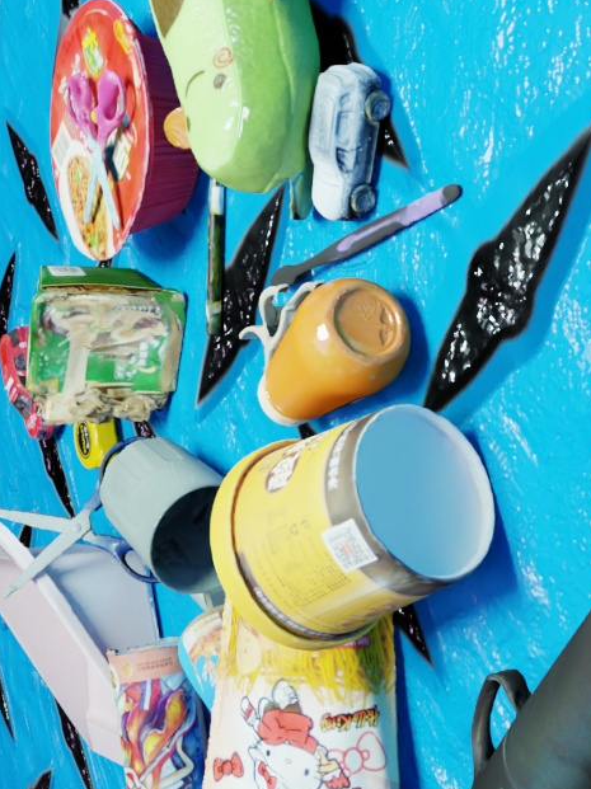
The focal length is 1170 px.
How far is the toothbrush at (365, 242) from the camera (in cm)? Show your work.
Opposite edges: (271, 285), (462, 189)
Physical size across the line of sight: about 12.6 cm
Size in the image = sqrt((462 - 271)^2 + (285 - 189)^2) = 214 px
Distance = focal length * physical size / size in the image = 1170 * 12.6 / 214 = 68.9 cm
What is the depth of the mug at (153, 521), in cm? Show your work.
Opposite edges: (166, 438), (168, 588)
Physical size across the line of sight: about 10.9 cm
Size in the image = sqrt((168 - 166)^2 + (588 - 438)^2) = 150 px
Distance = focal length * physical size / size in the image = 1170 * 10.9 / 150 = 85.0 cm
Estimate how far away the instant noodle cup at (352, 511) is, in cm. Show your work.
Opposite edges: (216, 573), (492, 487)
Physical size across the line of sight: about 15.3 cm
Size in the image = sqrt((492 - 216)^2 + (573 - 487)^2) = 289 px
Distance = focal length * physical size / size in the image = 1170 * 15.3 / 289 = 61.9 cm
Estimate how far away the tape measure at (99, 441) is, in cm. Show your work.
Opposite edges: (96, 422), (96, 469)
Physical size across the line of sight: about 4.1 cm
Size in the image = 469 - 422 = 47 px
Distance = focal length * physical size / size in the image = 1170 * 4.1 / 47 = 102.1 cm
